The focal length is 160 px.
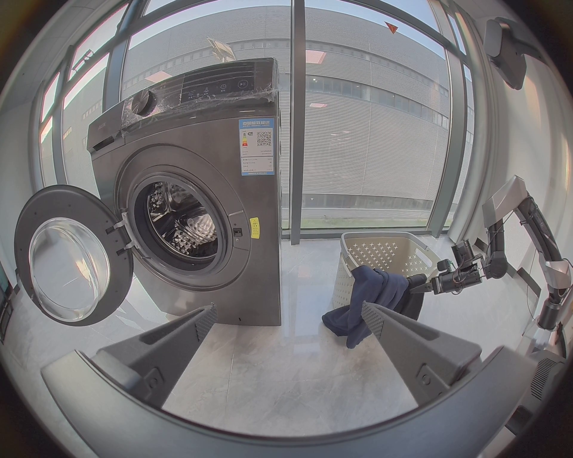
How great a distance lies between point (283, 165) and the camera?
970 millimetres

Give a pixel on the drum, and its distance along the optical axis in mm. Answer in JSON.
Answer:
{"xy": [179, 223], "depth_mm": 677}

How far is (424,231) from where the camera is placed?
4.226 ft

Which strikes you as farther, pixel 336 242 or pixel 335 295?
pixel 336 242

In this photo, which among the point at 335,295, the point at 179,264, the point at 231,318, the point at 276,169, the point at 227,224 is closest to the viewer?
the point at 276,169

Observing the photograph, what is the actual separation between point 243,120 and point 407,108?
134.8 centimetres

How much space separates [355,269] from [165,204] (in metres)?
0.842

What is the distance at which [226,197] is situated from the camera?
1.078 feet

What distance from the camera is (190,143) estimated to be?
10.30 inches

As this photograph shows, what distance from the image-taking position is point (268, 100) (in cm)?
22.8

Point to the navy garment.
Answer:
(364, 298)

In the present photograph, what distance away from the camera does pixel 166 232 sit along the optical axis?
1.897 ft

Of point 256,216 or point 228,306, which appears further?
point 228,306

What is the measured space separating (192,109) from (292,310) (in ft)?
2.597

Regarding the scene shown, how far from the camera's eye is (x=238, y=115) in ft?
0.793

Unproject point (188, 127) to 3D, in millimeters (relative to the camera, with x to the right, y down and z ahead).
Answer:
(-197, -205, 244)

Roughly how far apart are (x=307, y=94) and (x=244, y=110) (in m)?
0.876

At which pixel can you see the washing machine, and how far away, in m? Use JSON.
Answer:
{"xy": [197, 197], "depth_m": 0.321}

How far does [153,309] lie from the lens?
1.918 feet

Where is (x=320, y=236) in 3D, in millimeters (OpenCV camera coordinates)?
(268, 57, 1216)
